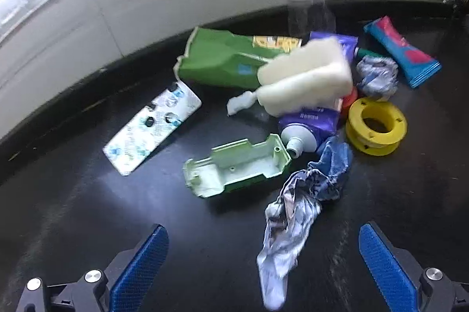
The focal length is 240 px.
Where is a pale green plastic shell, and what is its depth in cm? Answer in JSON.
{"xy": [237, 166], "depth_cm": 18.8}
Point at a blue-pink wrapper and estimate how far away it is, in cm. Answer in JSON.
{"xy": [402, 50], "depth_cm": 24.2}
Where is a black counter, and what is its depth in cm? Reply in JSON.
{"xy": [457, 178], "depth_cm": 17.7}
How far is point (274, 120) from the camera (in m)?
0.230
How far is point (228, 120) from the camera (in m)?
0.236
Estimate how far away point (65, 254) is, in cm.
17.0
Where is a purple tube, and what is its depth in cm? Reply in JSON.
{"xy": [308, 127], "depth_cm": 18.8}
